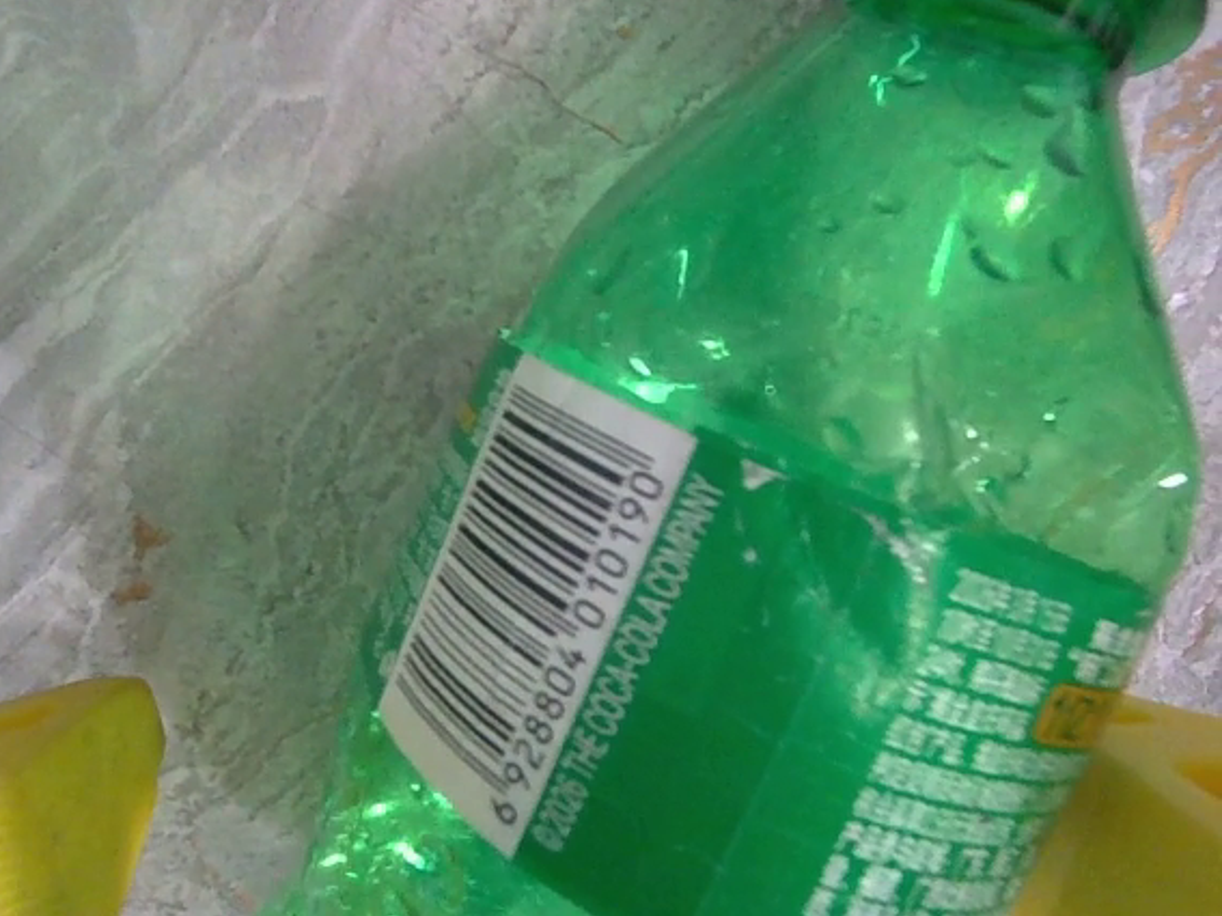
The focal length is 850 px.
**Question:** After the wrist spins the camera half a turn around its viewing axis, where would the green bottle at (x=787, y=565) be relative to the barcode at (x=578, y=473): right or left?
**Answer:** left

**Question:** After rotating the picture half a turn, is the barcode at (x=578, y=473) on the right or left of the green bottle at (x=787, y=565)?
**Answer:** right

